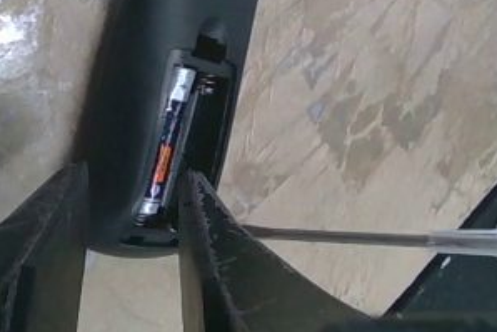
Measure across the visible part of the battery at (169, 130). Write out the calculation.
True size ~ 4.3 cm
Edge pixels: (148, 215), (186, 67)
Size in pixels = sqrt((186 - 148)**2 + (215 - 67)**2) = 153 px
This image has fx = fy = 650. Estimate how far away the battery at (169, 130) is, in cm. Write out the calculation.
Distance = focal length * true size / size in pixels = 650 * 4.3 / 153 = 18.3 cm
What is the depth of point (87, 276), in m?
0.197
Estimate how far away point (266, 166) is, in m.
0.238
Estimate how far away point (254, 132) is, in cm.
23.1
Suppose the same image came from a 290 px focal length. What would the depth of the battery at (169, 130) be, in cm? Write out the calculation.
Distance = focal length * true size / size in pixels = 290 * 4.3 / 153 = 8.2 cm
